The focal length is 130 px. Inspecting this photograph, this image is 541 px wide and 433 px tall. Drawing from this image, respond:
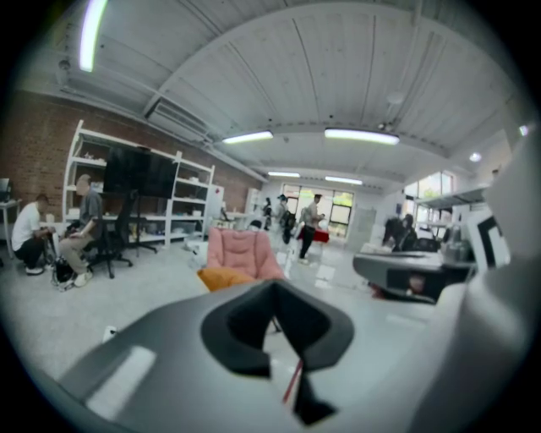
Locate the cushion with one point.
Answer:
(221, 277)

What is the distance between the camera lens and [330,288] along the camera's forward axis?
72.30 inches

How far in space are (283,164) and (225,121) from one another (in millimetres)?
2366

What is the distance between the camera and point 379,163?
2610 millimetres

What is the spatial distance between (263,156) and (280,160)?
0.59 m

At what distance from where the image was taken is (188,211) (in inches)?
120.21

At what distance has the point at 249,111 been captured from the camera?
1.91 metres

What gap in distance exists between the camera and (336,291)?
5.794 feet

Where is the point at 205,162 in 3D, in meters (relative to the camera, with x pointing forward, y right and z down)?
(3.311, -1.906, -1.563)

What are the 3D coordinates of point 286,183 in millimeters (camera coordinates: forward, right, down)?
(5789, 687, -1512)

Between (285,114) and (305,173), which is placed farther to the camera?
(305,173)

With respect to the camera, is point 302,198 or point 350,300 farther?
point 302,198

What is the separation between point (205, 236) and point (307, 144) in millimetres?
3479

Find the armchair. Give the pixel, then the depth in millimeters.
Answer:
(241, 252), 1207 millimeters

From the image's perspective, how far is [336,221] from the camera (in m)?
5.18

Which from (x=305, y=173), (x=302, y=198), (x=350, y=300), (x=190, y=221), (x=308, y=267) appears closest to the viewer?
(x=350, y=300)

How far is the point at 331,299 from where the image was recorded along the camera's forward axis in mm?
1542

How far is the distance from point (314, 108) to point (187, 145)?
3044 millimetres

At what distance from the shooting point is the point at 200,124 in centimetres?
214.6
